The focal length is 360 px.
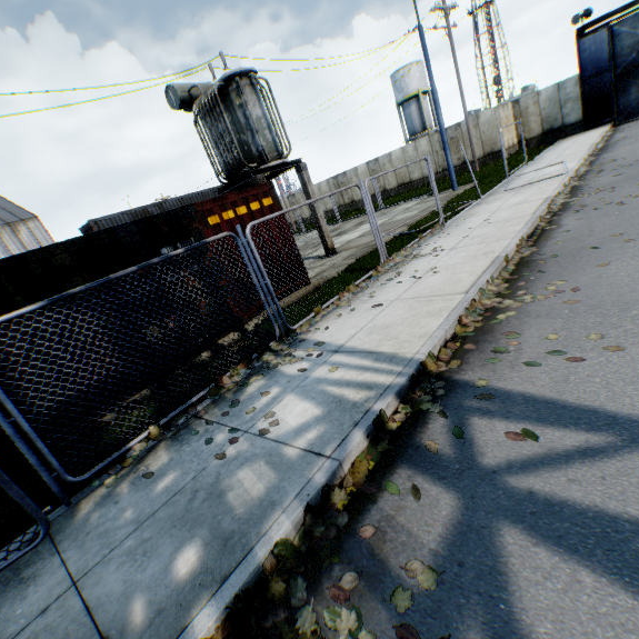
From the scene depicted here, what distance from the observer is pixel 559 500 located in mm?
2339

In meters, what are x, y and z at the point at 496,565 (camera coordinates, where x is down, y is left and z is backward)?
(1.50, -1.08, -2.12)

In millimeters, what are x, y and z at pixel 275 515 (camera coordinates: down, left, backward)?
(1591, 360, -2857)

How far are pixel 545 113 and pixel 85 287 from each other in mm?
31957

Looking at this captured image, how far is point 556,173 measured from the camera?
42.6ft

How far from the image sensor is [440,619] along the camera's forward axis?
197 centimetres

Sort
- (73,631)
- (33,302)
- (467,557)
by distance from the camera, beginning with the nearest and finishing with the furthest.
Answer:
(467,557) < (73,631) < (33,302)

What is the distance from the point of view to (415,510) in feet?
8.74

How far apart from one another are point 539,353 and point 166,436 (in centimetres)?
467

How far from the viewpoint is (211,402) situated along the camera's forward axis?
17.4 ft

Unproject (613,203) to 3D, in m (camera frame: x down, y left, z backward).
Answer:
(-2.58, -6.60, -7.92)

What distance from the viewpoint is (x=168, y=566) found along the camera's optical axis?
2772 mm

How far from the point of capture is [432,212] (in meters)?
14.9

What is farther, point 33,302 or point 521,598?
point 33,302

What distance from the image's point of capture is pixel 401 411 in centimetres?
378

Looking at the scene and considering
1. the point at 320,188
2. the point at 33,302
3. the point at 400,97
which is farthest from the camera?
the point at 400,97

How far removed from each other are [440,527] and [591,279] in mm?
4473

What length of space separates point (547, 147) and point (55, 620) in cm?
3076

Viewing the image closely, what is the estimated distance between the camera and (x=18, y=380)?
580 centimetres

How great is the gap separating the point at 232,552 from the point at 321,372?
2576 millimetres

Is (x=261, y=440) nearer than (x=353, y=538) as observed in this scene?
No

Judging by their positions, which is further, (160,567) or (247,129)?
(247,129)

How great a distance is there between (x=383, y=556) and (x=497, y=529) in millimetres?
784
